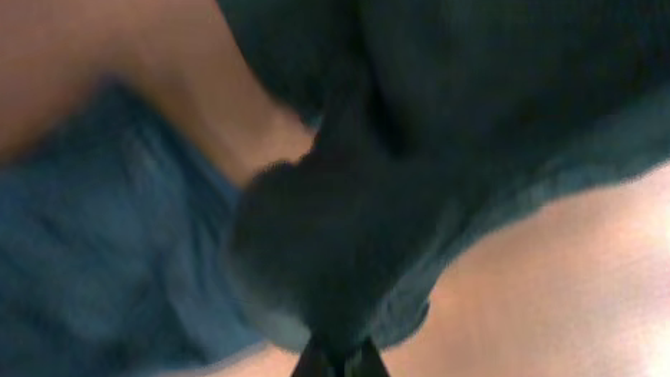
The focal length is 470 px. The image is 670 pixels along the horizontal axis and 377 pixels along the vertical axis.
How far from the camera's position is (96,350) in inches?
15.96

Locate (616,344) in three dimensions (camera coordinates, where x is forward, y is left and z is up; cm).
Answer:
(39.7, -24.5, -13.7)

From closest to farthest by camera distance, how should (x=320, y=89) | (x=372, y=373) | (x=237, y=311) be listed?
(x=372, y=373) → (x=237, y=311) → (x=320, y=89)

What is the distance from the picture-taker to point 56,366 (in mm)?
392

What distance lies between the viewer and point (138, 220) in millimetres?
405

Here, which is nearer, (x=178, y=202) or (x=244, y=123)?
(x=178, y=202)

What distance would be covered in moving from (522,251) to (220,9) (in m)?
0.343

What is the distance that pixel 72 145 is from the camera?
41.1 cm

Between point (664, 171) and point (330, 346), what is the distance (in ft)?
1.373

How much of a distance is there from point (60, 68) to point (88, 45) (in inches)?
1.32

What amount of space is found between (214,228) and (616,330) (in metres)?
0.359

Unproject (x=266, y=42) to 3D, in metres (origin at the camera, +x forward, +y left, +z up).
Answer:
(0.411, 0.060, 0.129)

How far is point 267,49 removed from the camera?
0.411m

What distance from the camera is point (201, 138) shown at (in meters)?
0.423

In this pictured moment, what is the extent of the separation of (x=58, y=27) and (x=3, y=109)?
9.3 cm

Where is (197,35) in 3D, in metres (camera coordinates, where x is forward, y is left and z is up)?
(0.421, 0.124, 0.138)

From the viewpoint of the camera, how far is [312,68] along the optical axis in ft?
1.315

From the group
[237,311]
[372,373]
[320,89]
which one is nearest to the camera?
[372,373]

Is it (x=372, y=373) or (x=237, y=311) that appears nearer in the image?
(x=372, y=373)

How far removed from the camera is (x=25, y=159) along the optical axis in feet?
1.401

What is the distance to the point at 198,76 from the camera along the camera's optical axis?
0.422m

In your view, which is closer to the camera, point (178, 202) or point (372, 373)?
point (372, 373)

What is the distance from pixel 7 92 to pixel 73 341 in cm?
23.9
